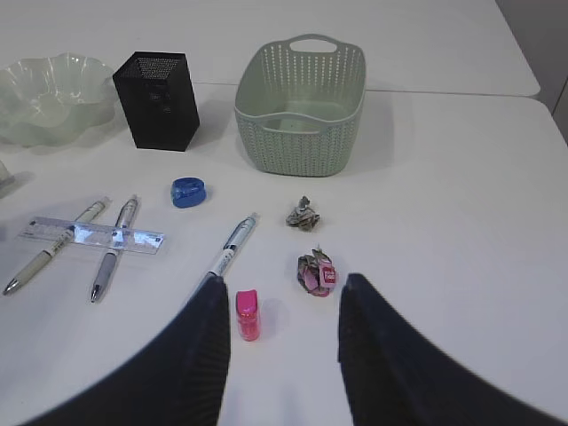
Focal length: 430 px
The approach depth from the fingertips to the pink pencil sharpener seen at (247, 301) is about 20.6 centimetres.
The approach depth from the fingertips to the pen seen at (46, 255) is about 30.3 centimetres.
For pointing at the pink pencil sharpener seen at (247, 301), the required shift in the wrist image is down.
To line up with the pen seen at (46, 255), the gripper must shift left.
